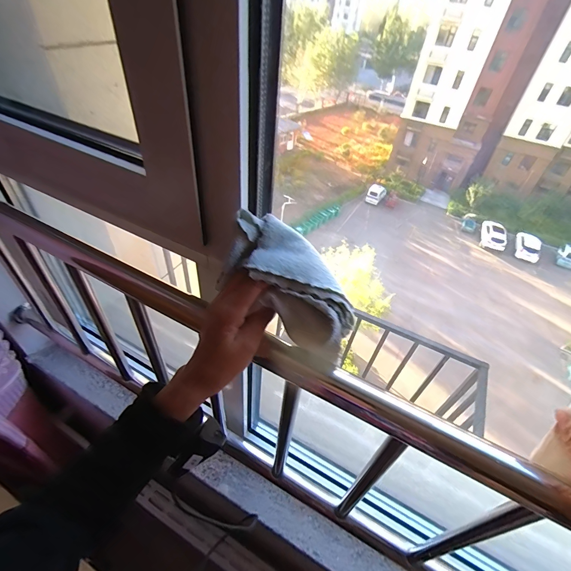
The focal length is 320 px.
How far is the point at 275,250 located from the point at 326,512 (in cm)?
49.2

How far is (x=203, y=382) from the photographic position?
0.306 metres

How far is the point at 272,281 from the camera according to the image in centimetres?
29.2

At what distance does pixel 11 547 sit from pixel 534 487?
0.437m

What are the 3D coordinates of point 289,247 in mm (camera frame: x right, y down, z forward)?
(3, -36, 309)

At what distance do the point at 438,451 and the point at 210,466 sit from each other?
1.815 feet

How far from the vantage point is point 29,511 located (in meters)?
0.283

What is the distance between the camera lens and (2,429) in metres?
0.668

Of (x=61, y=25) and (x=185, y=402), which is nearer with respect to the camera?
(x=185, y=402)

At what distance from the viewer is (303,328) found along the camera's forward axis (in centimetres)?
29.8

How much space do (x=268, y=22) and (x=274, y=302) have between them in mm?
227

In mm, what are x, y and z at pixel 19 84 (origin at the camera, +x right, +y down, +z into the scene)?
(-452, -342, 550)

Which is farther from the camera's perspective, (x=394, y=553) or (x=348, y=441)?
(x=348, y=441)

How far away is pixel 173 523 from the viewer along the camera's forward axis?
81.6cm

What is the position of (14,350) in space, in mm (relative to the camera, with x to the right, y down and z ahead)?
(-629, 151, 750)

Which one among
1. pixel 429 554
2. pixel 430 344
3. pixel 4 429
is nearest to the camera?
pixel 429 554

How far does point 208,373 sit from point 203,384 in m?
0.013

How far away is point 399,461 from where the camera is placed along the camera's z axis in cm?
73.9

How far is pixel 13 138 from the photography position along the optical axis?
1.435 feet

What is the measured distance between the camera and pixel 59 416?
988 millimetres

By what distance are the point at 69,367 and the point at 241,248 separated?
2.485 ft

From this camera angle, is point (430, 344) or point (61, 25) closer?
point (61, 25)

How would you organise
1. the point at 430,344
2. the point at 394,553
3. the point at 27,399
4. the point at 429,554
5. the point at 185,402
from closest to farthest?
the point at 185,402
the point at 429,554
the point at 394,553
the point at 27,399
the point at 430,344
